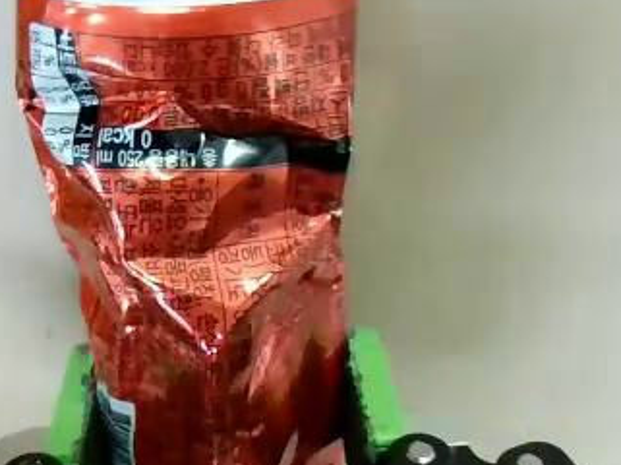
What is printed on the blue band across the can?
The band across the can is black, not blue, and it reads 250 ml and 0 kcal in mirrored text.
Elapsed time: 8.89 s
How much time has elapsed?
8.89 s
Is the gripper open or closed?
The gripper is partly open, with its jaws on either side of an object.
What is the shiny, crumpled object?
A crushed drink can
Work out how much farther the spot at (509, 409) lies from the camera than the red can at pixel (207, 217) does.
77 millimetres behind.
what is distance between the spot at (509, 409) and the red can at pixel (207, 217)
Estimated: 113 millimetres.
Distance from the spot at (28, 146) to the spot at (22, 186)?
Just about 10 millimetres.
